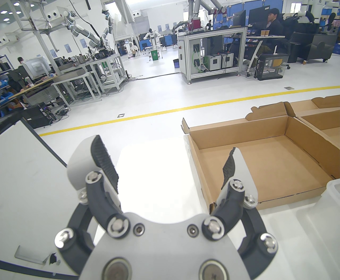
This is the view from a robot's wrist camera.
### Estimate, in the real 3D scene, the distance from the cardboard box at x=265, y=164 to point x=198, y=99.
(A) 2.1 meters (B) 3.6 meters
A

### Where along the depth axis is the cardboard box at x=265, y=164, counting from the camera?
(A) 0.3 meters (B) 0.2 meters
A

### What's the camera's distance to point x=223, y=144?
(A) 0.7 meters (B) 0.4 meters
B

### Is the distance from the camera to point x=275, y=97 smaller than the distance from the camera to point x=64, y=108?
(A) No (B) Yes
B

### Guess how far point x=236, y=8 is from the lens.
(A) 2.4 meters (B) 1.1 meters
A

### Which has more distance from the camera: point x=198, y=99 or point x=71, y=203?
(A) point x=198, y=99 (B) point x=71, y=203
A

### How far does point x=275, y=97 sit from point x=236, y=8?
(A) 4.2 meters (B) 2.2 meters
B

